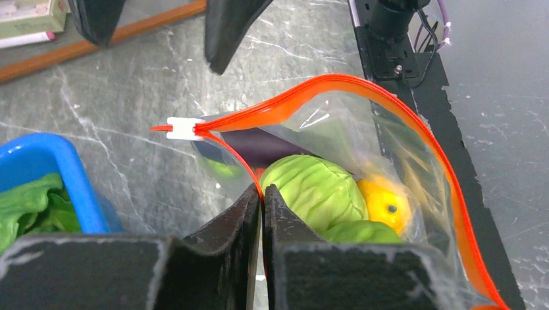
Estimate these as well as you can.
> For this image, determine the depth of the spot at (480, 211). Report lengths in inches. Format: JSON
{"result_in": 13.7}
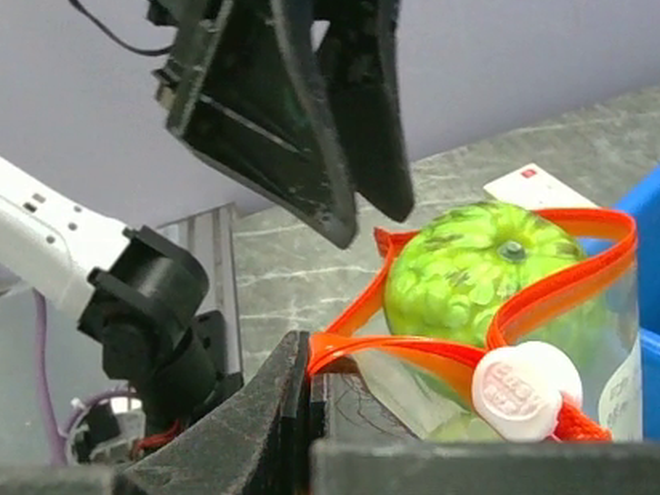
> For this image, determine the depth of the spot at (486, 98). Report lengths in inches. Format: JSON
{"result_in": 30.9}
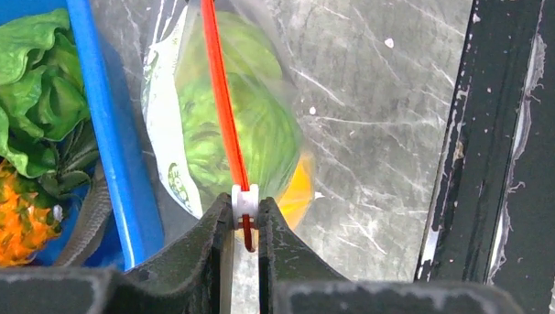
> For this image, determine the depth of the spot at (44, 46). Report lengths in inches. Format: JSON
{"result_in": 12.2}
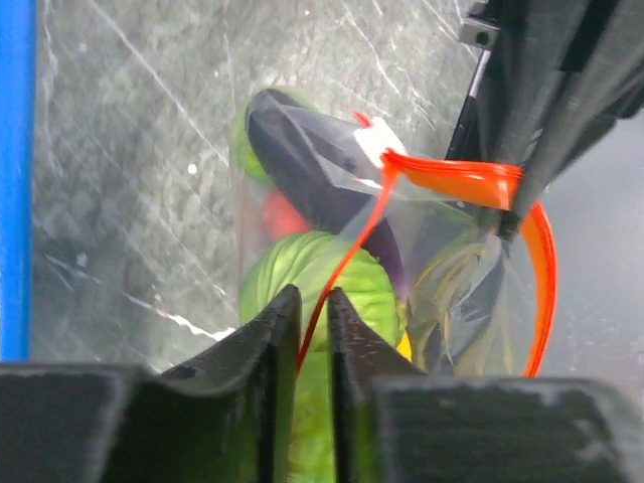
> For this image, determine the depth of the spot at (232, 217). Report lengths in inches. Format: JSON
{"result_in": 14.8}
